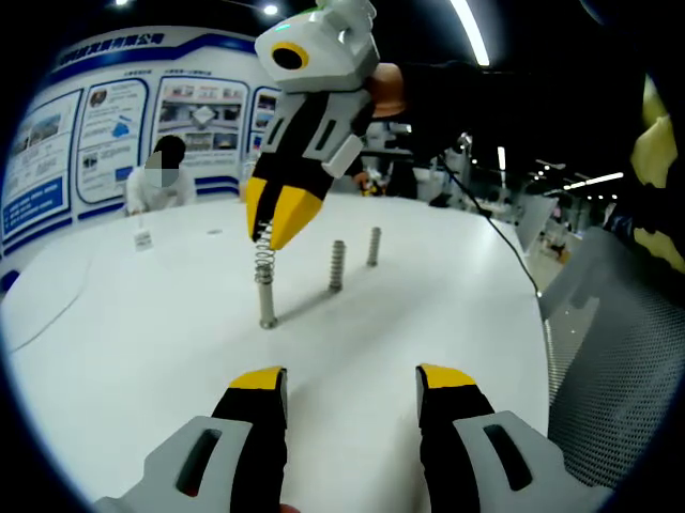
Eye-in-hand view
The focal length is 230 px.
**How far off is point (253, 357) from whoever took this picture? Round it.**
Point (253, 357) sits about 15 cm away.

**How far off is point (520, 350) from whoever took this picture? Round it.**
Point (520, 350) sits about 17 cm away.

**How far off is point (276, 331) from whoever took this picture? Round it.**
Point (276, 331) sits about 18 cm away.

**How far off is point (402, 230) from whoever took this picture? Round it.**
Point (402, 230) sits about 61 cm away.

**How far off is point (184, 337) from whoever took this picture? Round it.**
Point (184, 337) sits about 15 cm away.

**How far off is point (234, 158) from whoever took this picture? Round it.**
Point (234, 158) sits about 188 cm away.

